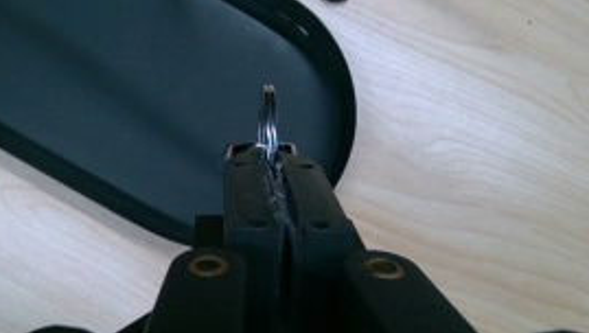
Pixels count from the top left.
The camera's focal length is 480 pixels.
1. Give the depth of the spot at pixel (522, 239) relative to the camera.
31.9 centimetres
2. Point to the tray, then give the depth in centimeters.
(95, 53), 28.0 centimetres
